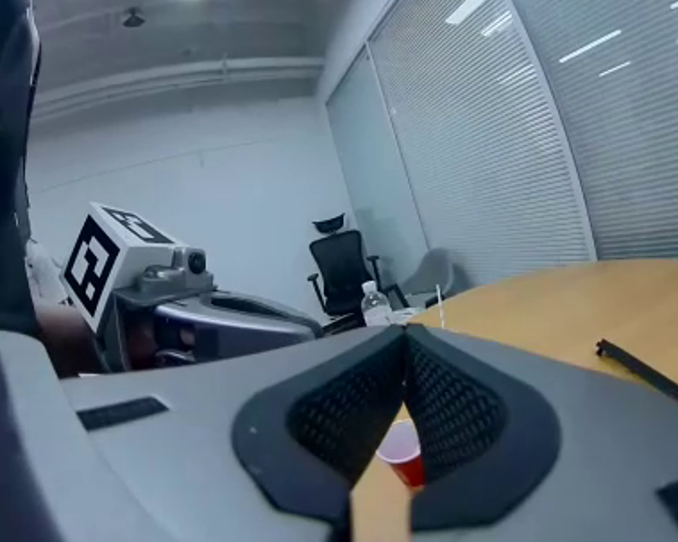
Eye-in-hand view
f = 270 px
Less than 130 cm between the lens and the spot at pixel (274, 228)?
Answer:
no
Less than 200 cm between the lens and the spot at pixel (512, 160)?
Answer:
yes
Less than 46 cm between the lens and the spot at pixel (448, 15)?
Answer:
no
